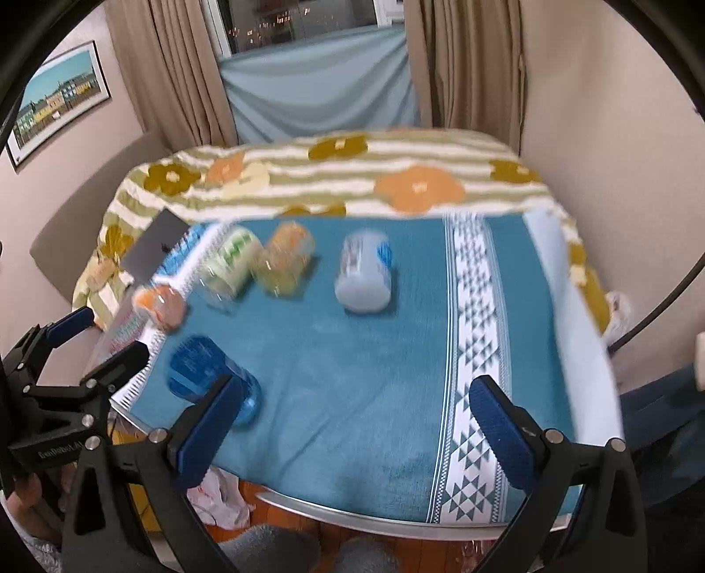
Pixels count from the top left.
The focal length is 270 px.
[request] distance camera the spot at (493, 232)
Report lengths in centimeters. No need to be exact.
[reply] 37 centimeters
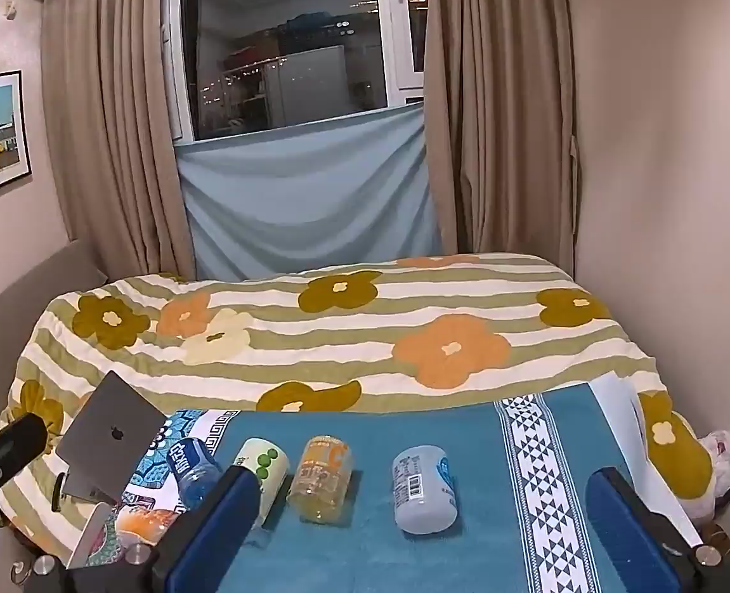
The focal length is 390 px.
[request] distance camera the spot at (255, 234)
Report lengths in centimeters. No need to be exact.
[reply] 170 centimeters
